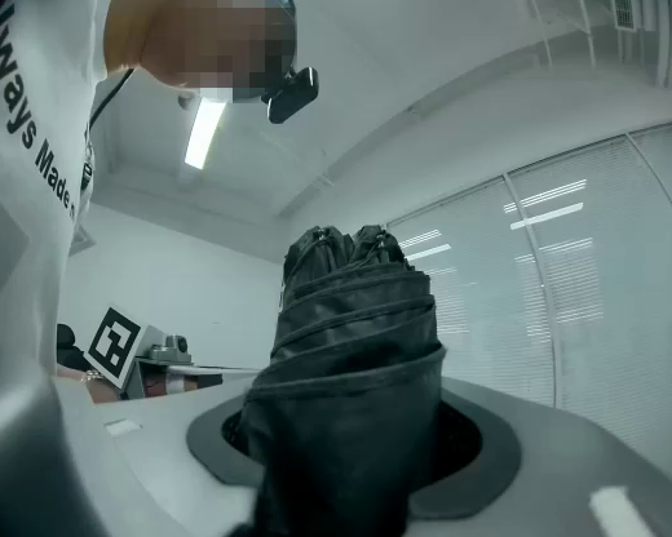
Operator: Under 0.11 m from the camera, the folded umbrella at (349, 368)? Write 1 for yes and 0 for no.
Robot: 1
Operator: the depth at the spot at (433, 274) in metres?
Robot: I'd say 1.74 m.
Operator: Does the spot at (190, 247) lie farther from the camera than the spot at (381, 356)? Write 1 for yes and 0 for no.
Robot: 1
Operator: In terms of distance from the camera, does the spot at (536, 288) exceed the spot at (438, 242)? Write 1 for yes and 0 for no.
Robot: 0
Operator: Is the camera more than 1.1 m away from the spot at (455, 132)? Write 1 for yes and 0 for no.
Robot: 1
